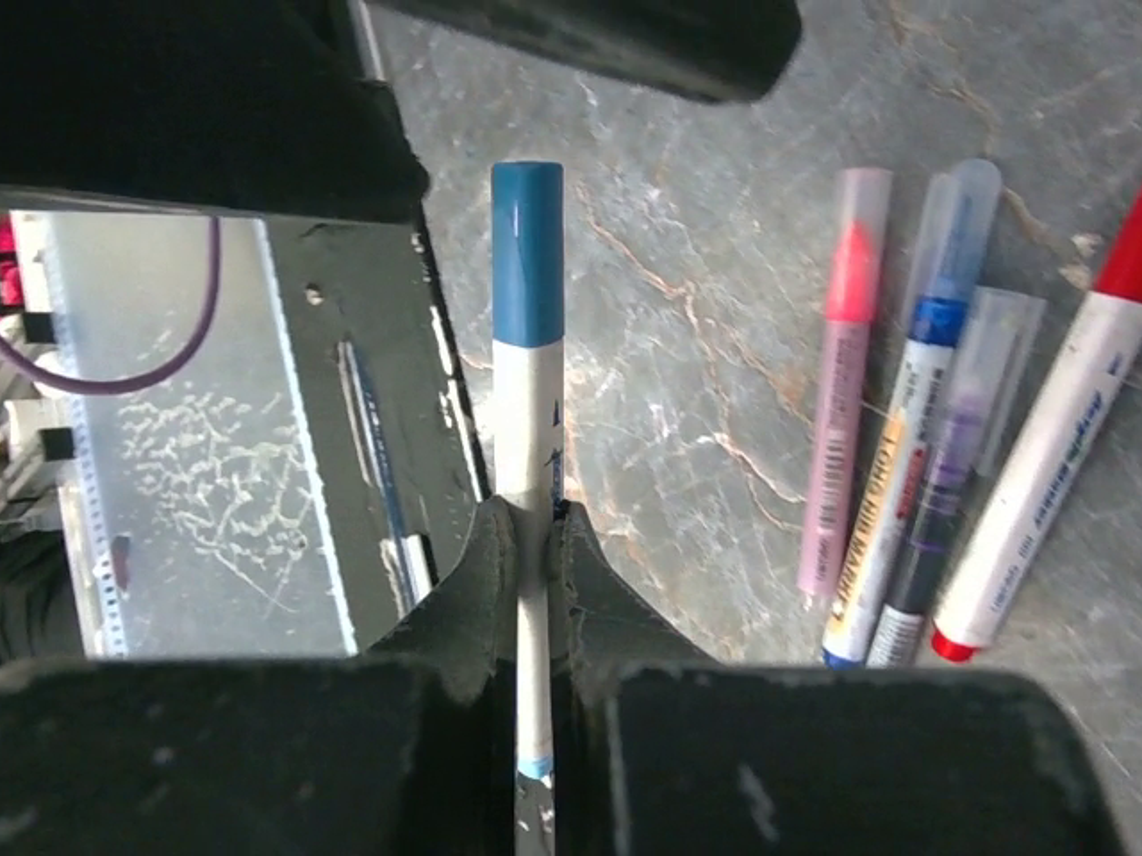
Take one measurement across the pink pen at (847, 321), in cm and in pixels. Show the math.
Physical size ≈ 11.5 cm
Edges: (813, 598), (867, 168)
Apparent size = √((867 - 813)² + (598 - 168)²) = 433 px
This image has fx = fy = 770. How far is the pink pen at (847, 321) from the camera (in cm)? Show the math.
Depth = focal length · physical size / apparent size = 770 · 11.5 / 433 = 20.5 cm
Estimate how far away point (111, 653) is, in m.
0.648
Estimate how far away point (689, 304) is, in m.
0.243
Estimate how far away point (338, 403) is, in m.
0.378
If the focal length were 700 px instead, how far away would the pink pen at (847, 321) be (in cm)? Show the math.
Depth = focal length · physical size / apparent size = 700 · 11.5 / 433 = 18.6 cm
